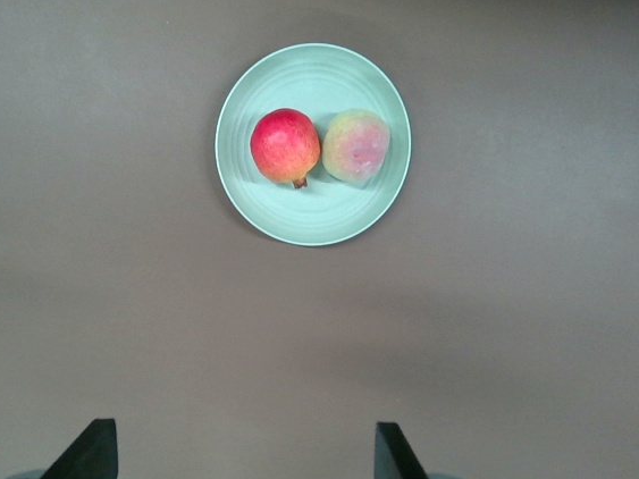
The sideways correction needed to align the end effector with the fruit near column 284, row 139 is 1.9 cm to the right.
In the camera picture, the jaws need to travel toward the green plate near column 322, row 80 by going up.
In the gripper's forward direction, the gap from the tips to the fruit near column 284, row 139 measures 30.7 cm.
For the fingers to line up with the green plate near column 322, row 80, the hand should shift 6.5 cm to the right.
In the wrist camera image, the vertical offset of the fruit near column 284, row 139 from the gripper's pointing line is 16.2 cm up.
